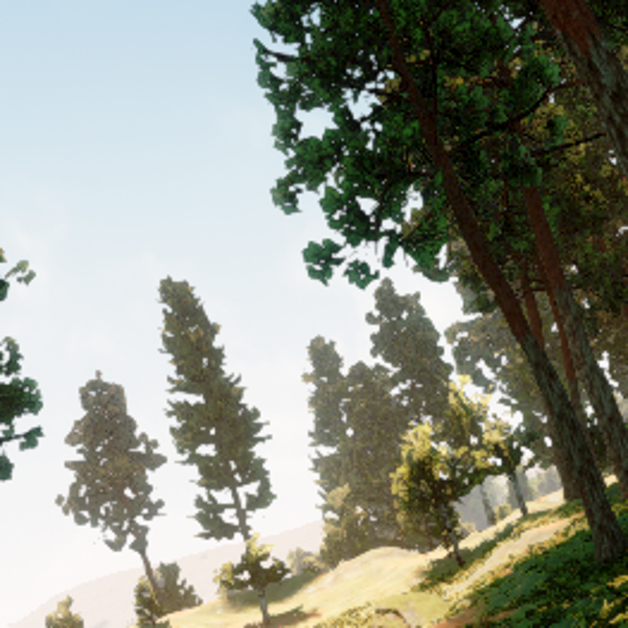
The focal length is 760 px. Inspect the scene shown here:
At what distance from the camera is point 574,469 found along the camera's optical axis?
1750 cm

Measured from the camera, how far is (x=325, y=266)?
18350 millimetres

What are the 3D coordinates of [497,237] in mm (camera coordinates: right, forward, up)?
(8286, 34409, 3194)

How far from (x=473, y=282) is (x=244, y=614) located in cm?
2643

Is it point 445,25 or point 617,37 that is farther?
point 617,37

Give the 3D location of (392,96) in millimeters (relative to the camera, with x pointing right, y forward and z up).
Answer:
(2293, 22088, 5609)

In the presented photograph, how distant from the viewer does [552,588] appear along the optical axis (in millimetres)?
17160

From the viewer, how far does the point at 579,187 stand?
37808mm

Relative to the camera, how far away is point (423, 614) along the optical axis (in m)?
24.0

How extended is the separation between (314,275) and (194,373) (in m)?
40.6

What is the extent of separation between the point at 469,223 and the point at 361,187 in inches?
112

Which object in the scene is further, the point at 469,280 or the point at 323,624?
the point at 469,280

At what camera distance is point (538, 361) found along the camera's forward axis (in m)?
18.4

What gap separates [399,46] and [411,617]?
17.3 m

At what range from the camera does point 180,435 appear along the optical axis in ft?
189

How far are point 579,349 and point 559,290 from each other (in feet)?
8.75

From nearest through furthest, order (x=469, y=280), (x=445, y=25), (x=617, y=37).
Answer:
(x=445, y=25) < (x=617, y=37) < (x=469, y=280)

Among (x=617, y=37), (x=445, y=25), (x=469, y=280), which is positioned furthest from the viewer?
(x=469, y=280)

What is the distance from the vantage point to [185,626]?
45.4 meters

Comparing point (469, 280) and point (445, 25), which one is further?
point (469, 280)

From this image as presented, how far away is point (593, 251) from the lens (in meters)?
47.9

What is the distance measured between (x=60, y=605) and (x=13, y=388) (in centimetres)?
4338

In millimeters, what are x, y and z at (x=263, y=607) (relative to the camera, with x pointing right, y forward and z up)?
(-2918, 42826, -17120)
